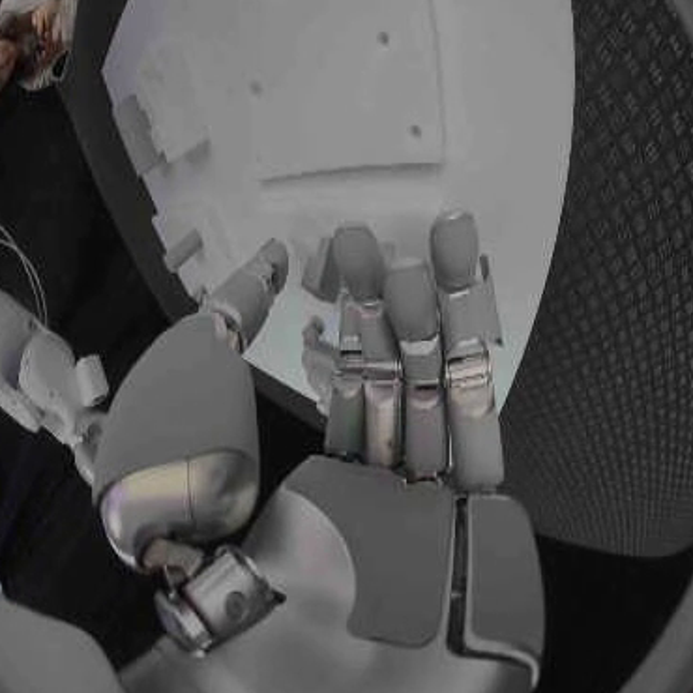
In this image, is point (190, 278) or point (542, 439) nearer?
point (542, 439)

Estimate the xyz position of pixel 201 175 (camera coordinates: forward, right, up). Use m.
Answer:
(0.166, -0.116, 0.110)

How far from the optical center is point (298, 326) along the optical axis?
0.747 feet

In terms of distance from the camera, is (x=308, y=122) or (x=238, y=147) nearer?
(x=308, y=122)

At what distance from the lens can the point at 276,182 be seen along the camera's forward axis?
0.460 ft

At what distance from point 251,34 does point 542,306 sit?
0.181 metres

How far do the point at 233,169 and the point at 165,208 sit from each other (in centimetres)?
15.1

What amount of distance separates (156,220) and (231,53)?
218mm

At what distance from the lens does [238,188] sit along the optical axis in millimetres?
157

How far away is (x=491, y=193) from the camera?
0.300 ft

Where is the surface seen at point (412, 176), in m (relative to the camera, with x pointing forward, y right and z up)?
(0.103, 0.031, 0.060)

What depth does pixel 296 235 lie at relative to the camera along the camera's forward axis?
0.494 feet

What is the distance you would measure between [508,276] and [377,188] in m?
0.073

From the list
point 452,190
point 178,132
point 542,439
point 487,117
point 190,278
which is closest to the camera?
point 487,117

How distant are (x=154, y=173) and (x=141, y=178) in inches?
2.34

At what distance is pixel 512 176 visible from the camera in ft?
0.273

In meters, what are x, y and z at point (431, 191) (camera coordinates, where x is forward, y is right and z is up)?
(0.104, 0.039, 0.054)

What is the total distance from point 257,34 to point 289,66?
2.4cm

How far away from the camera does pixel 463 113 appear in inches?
3.05

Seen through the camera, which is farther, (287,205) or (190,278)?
(190,278)

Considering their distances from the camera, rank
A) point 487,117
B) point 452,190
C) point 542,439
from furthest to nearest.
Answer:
point 542,439
point 452,190
point 487,117

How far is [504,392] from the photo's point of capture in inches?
6.16

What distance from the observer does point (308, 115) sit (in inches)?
3.86
